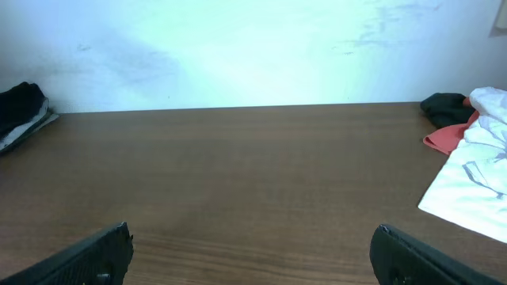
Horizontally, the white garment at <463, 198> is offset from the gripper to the right.
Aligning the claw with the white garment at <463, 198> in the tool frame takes 26.8 cm to the right and 12.8 cm down.
